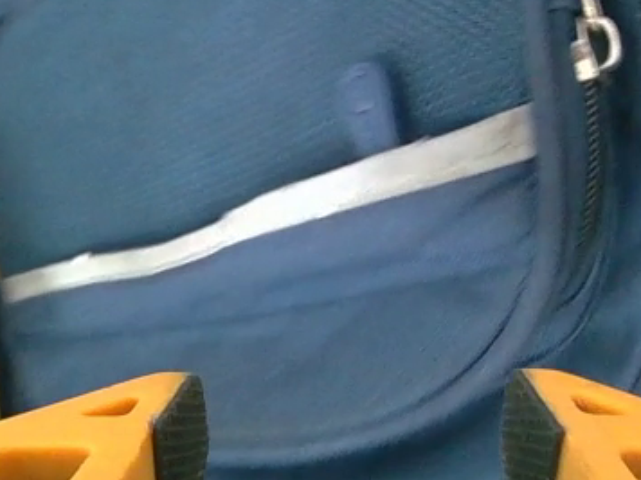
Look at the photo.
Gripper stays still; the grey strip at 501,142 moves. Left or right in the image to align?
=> left
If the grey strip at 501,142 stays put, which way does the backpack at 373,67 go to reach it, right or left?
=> right
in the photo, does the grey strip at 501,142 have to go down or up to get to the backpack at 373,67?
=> up
